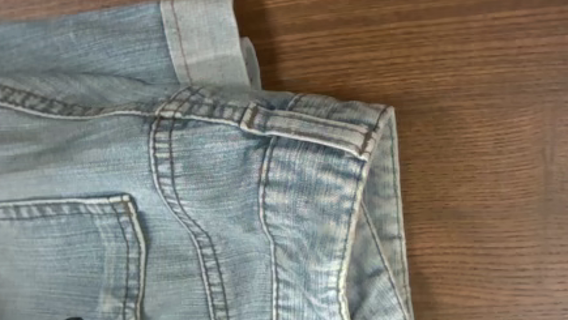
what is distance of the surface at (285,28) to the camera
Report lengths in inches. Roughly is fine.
8
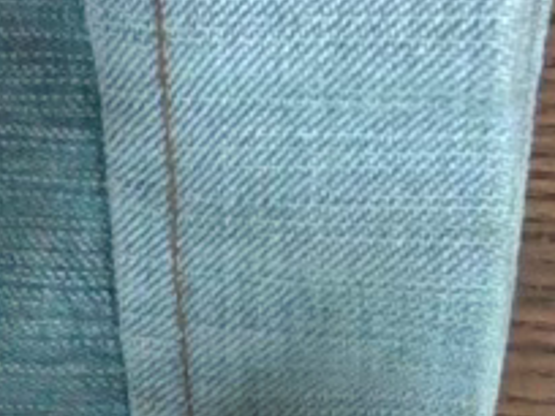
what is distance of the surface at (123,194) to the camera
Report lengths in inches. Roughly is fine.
3
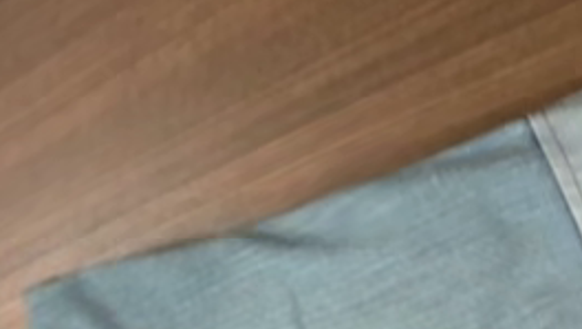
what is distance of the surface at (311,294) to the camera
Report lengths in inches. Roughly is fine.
13
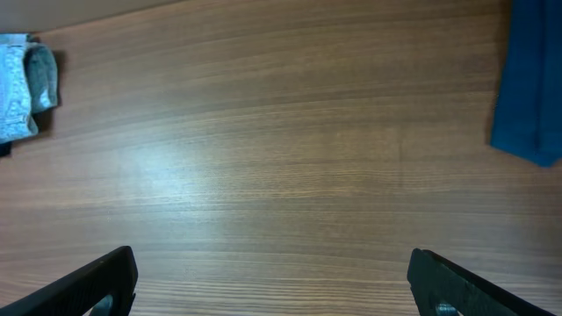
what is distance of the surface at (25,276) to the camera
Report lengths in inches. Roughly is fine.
20
